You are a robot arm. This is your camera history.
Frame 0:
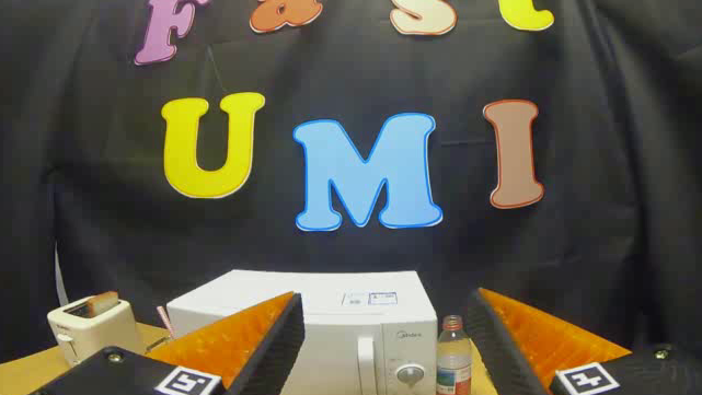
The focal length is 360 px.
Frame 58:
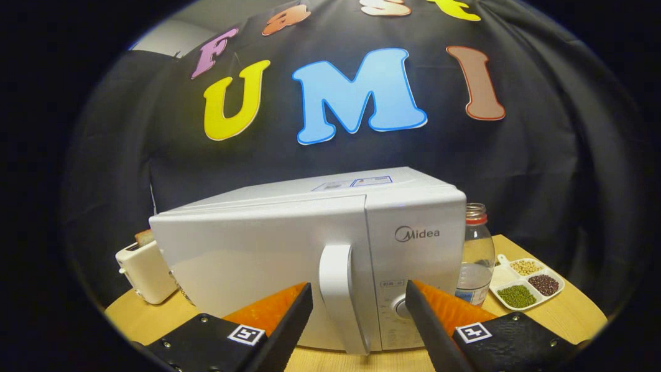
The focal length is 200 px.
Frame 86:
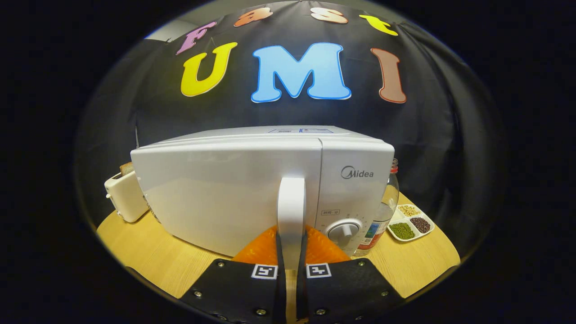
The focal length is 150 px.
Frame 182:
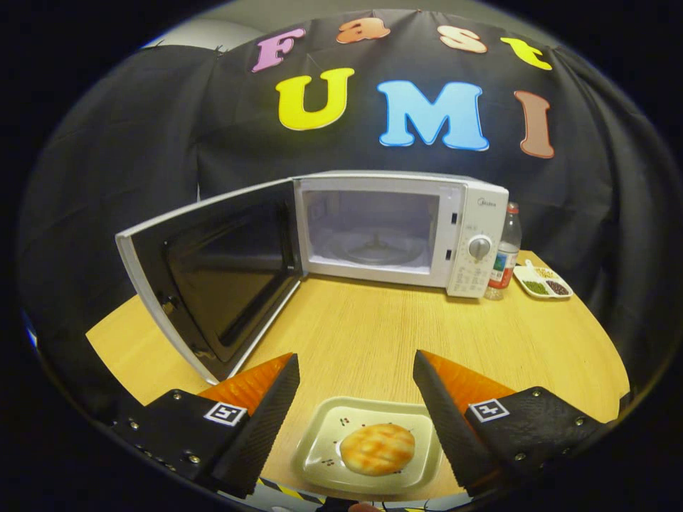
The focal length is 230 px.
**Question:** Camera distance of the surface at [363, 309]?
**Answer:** Somewhere near 389 millimeters.

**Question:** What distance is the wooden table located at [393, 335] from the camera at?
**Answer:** I'd say 328 millimeters.

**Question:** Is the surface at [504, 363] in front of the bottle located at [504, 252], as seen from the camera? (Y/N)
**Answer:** Y

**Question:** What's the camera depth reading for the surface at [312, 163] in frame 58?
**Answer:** The camera is 560 millimeters from the surface at [312, 163] in frame 58.

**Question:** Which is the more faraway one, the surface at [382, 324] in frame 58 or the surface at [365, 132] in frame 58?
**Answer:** The more distant is the surface at [365, 132] in frame 58.

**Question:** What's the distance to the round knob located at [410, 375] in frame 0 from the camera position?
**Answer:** Estimated at 433 millimeters.

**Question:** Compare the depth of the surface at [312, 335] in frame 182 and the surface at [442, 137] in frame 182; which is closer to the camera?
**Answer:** The surface at [312, 335] in frame 182 is nearer.

